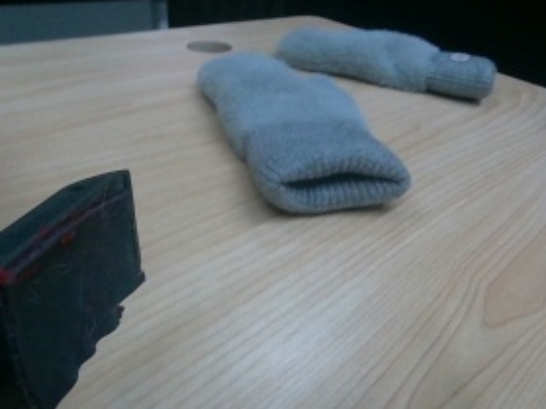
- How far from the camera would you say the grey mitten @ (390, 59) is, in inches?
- The grey mitten @ (390, 59) sits about 16.3 in away.
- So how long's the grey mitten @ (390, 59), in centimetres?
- I'd put the grey mitten @ (390, 59) at 21.0 cm.
